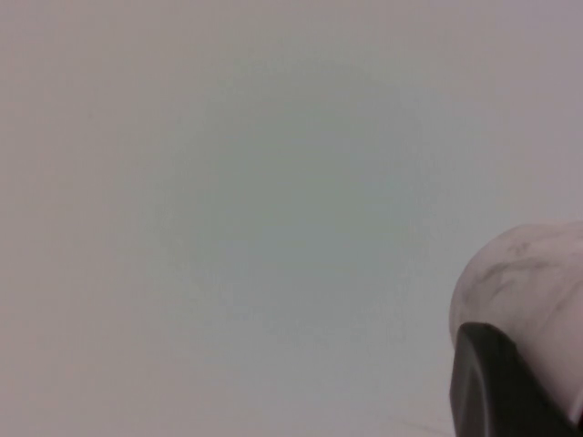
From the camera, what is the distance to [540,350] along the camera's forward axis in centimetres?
10.5

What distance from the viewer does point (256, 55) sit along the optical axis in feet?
0.96

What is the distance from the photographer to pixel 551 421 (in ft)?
0.26

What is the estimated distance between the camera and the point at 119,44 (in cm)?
29.3

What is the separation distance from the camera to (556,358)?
0.330 ft

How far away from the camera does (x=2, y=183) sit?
30.0cm

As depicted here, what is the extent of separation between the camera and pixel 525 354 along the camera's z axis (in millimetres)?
103

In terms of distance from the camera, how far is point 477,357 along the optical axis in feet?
0.33
